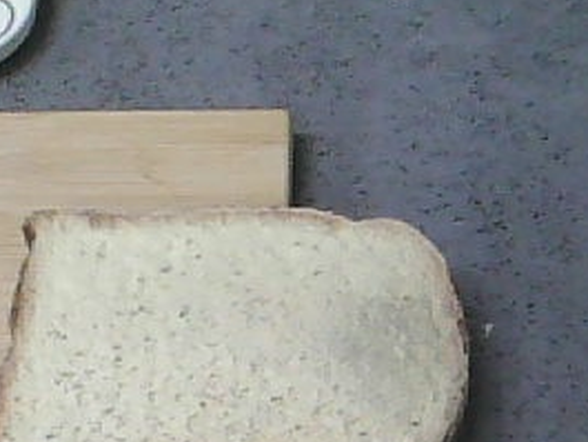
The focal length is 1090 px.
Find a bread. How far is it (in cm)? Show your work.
Position in the image: (216, 365)
Endpoints: (2, 370), (467, 366)
Size in pixels = √((467 − 2)² + (370 − 366)²) = 465 px
Real size ≈ 13.5 cm
Depth = focal length × real size / size in pixels = 1090 × 13.5 / 465 = 31.6 cm
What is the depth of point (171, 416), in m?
0.31
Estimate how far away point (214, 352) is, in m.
0.32
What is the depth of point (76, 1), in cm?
48.4
